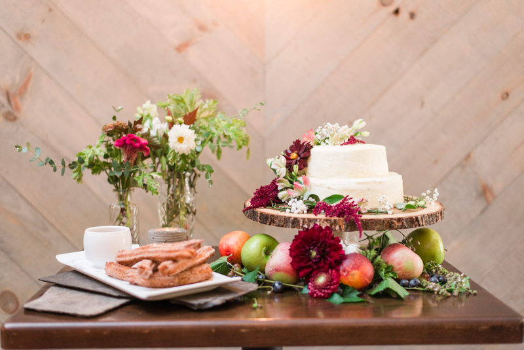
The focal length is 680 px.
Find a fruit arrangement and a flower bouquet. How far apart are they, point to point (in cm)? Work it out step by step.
Fruit arrangement: at (340, 263), depth ≈ 130.0 cm
Flower bouquet: at (187, 149), depth ≈ 160.9 cm
Difference across the image ≈ 39.9 cm
Depth difference = 160.9 − 130.0 = 30.9 cm
Straight-line distance = √(difference across the image² + depth difference²) = √(39.9² + 30.9²) = 50.5 cm
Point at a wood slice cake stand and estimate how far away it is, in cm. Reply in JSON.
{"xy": [350, 226], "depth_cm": 129.2}
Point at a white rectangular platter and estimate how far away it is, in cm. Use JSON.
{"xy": [139, 290], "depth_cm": 119.9}
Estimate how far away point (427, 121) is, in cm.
200.1
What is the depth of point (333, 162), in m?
1.439
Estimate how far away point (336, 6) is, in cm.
197.7
